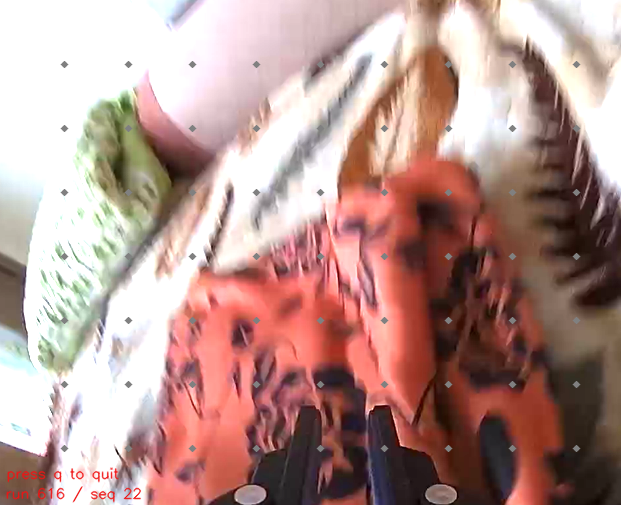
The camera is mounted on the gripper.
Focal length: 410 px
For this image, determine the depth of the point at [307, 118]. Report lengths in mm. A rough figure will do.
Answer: Estimated at 446 mm.
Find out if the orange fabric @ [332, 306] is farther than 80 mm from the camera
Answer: Yes.
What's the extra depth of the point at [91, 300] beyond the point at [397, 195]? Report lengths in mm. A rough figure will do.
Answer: Roughly 468 mm.
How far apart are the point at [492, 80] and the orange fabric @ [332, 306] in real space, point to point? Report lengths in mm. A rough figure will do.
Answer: They're about 203 mm apart.
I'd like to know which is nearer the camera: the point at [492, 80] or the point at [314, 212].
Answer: The point at [492, 80] is closer.
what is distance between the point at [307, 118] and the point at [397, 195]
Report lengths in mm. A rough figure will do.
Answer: Somewhere around 281 mm.
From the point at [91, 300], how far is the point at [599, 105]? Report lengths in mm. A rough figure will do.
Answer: 763 mm
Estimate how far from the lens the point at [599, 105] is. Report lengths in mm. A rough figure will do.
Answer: I'd estimate 155 mm.
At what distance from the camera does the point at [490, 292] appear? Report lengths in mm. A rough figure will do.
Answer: Estimated at 154 mm.
